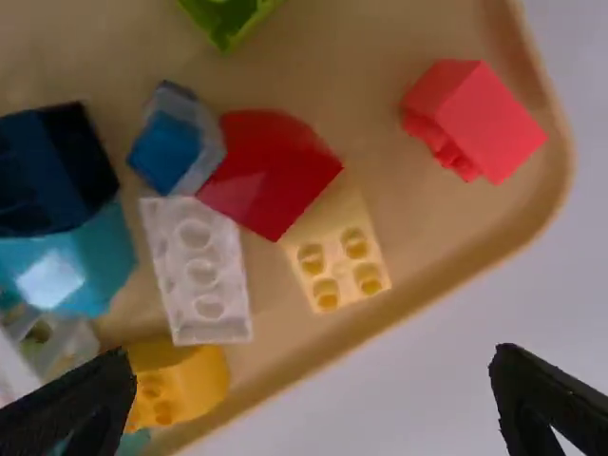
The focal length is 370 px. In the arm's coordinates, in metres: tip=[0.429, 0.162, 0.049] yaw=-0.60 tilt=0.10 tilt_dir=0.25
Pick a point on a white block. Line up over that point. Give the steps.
White block: at (197, 275)
Spot straight below the gripper: (305, 273)
Error right in the image ≈ -0.042 m
Error up in the image ≈ -0.002 m
Image right, in the arm's axes = (cos(yaw), sin(yaw)) = (cos(-0.60), sin(-0.60)) = (0.825, -0.565)
Image up, in the arm's axes = (-sin(yaw), cos(yaw)) = (0.565, 0.825)
Move = error right · image right + error up · image up = -0.042 · (0.825, -0.565) + (-0.002) · (0.565, 0.825) = (-0.036, 0.022) m
Target = tip + move = (0.429, 0.162) + (-0.036, 0.022) = (0.393, 0.184) m
Length of the move = √((-0.036)² + 0.022²) = 0.042 m
Lined up to begin with (within 0.02 m)? 0.042 ≥ 0.02, so no
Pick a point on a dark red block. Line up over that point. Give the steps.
Dark red block: at (271, 176)
Spot straight below the gripper: (305, 273)
Error right in the image ≈ -0.011 m
Error up in the image ≈ 0.042 m
Image right, in the arm's axes = (cos(yaw), sin(yaw)) = (cos(-0.60), sin(-0.60)) = (0.825, -0.565)
Image up, in the arm's axes = (-sin(yaw), cos(yaw)) = (0.565, 0.825)
Move = error right · image right + error up · image up = -0.011 · (0.825, -0.565) + 0.042 · (0.565, 0.825) = (0.015, 0.041) m
Target = tip + move = (0.429, 0.162) + (0.015, 0.041) = (0.444, 0.203) m
Length of the move = √(0.015² + 0.041²) = 0.044 m
Lined up to begin with (within 0.02 m)? 0.044 ≥ 0.02, so no
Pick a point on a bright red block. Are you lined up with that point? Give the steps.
Bright red block: at (484, 118)
Spot straight below the gripper: (305, 273)
Error right in the image ≈ 0.053 m
Error up in the image ≈ 0.058 m
Image right, in the arm's axes = (cos(yaw), sin(yaw)) = (cos(-0.60), sin(-0.60)) = (0.825, -0.565)
Image up, in the arm's axes = (-sin(yaw), cos(yaw)) = (0.565, 0.825)
Move = error right · image right + error up · image up = 0.053 · (0.825, -0.565) + 0.058 · (0.565, 0.825) = (0.076, 0.018) m
Target = tip + move = (0.429, 0.162) + (0.076, 0.018) = (0.505, 0.180) m
Length of the move = √(0.076² + 0.018²) = 0.078 m
Lined up (within 0.02 m)? 0.078 ≥ 0.02, so no
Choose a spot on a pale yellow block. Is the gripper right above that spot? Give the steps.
Pale yellow block: at (336, 261)
Spot straight below the gripper: (305, 273)
Error right in the image ≈ 0.012 m
Error up in the image ≈ 0.004 m
Image right, in the arm's axes = (cos(yaw), sin(yaw)) = (cos(-0.60), sin(-0.60)) = (0.825, -0.565)
Image up, in the arm's axes = (-sin(yaw), cos(yaw)) = (0.565, 0.825)
Move = error right · image right + error up · image up = 0.012 · (0.825, -0.565) + 0.004 · (0.565, 0.825) = (0.012, -0.003) m
Target = tip + move = (0.429, 0.162) + (0.012, -0.003) = (0.441, 0.159) m
Length of the move = √(0.012² + (-0.003)²) = 0.012 m
Lined up (within 0.02 m)? 0.012 < 0.02, so yes
